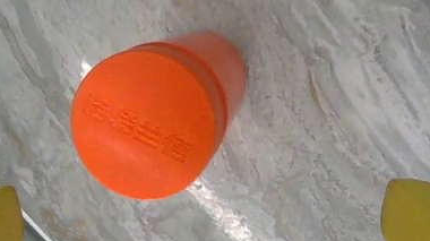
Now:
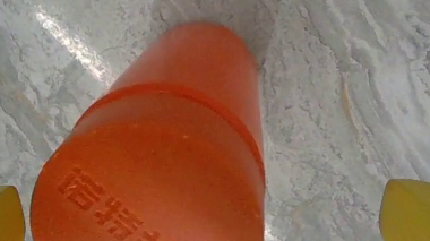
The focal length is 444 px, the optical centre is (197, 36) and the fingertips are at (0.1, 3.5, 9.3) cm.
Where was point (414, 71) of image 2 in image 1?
[366, 63]
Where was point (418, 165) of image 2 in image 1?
[379, 143]
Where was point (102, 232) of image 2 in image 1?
[114, 132]
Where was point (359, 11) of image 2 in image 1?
[317, 17]
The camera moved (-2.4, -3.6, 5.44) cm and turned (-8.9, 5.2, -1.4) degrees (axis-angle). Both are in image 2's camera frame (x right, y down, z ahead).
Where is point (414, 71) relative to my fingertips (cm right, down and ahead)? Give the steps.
In image 1: (366, 63)
Lens distortion: small
With the camera's turn undone = (366, 63) rotated by (8.9, -5.2, 1.4) degrees = (322, -2)
Parallax in x = 322 - 414 = -92 px
Pixels from centre = 322 - 197 = 125 px
Depth = (focal length * move right - pixels from centre * move ahead) / parallax = (444 * (-2.4) - 125 * 5.44) / (-92) = (-1065.6 - 680) / (-92) = -1745.6 / (-92) = 19.0 cm
Right of the camera = (x - centre x) * depth / focal length = (414 - 197) * 19.0 / 444 = 9.3 cm
Down from the camera = (y - centre y) * depth / focal length = (71 - 36) * 19.0 / 444 = 1.5 cm
Offset = (right, down, depth) - fingertips = (9.3, 1.5, 19.0) - (0.1, 3.5, 9.3) = (9.2, -2.0, 9.7) cm
Between the fingers? no
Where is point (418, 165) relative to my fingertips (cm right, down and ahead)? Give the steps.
In image 1: (379, 143)
Lens distortion: small
With the camera's turn undone = (379, 143) rotated by (8.9, -5.2, 1.4) degrees = (328, 74)
Parallax in y = 74 - 165 = -91 px
Pixels from centre = 74 - 36 = 38 px
Depth = (focal length * move down - pixels from centre * move ahead) / parallax = (444 * (-3.6) - 38 * 5.44) / (-91) = (-1598.4 - 206.72) / (-91) = -1805.12 / (-91) = 19.8 cm
Right of the camera: about 9.9 cm
Down from the camera: about 5.9 cm
Offset = (right, down, depth) - fingertips = (9.9, 5.9, 19.8) - (0.1, 3.5, 9.3) = (9.8, 2.4, 10.5) cm
Between the fingers? no
